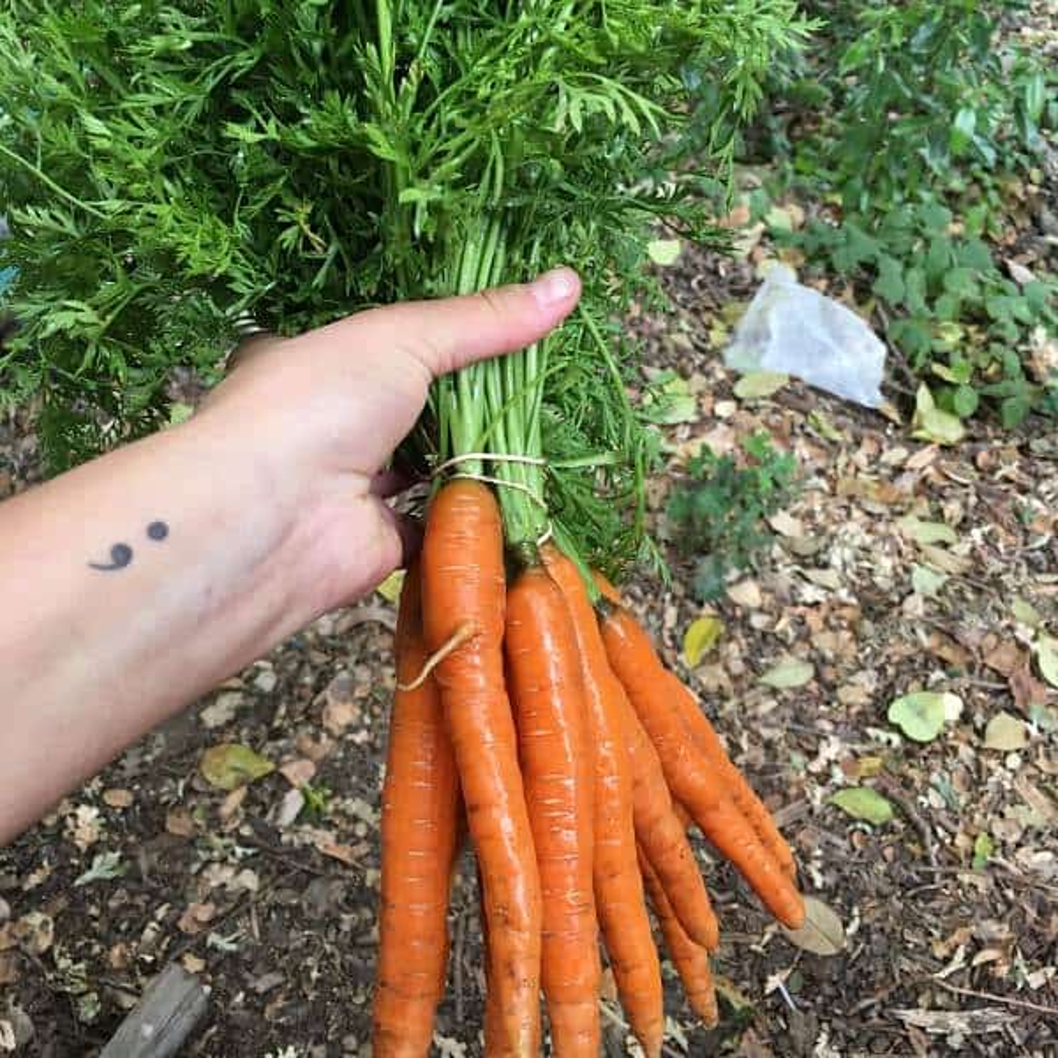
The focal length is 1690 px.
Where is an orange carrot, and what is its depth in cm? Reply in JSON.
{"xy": [614, 826], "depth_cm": 53.7}
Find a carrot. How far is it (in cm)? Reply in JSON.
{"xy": [556, 804], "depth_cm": 52.1}
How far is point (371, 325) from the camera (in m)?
0.485
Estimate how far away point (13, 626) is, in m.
0.447
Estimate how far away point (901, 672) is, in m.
0.766
